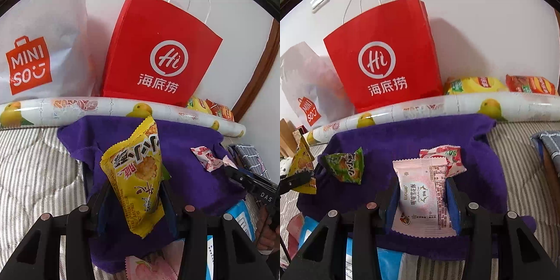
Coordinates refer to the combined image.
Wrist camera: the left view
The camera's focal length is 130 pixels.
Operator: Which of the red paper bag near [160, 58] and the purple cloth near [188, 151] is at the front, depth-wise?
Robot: red paper bag
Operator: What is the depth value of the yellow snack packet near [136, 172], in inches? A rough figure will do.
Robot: 4
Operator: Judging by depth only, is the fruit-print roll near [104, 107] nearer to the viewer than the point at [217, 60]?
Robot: Yes.
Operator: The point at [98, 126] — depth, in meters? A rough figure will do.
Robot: 0.21
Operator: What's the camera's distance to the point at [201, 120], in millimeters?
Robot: 318
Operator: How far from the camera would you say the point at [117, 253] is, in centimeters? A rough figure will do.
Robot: 9
